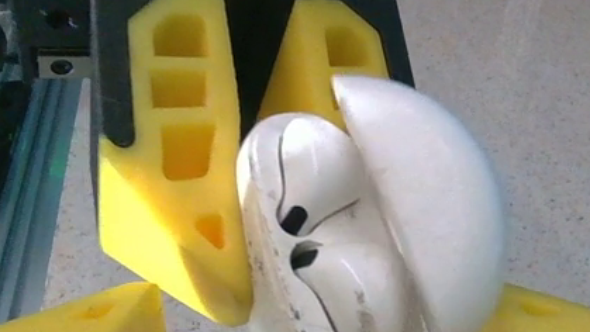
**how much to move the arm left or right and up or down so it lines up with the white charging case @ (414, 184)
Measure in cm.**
1.6 cm to the right, then 2.4 cm up

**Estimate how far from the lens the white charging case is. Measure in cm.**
approximately 8.4 cm

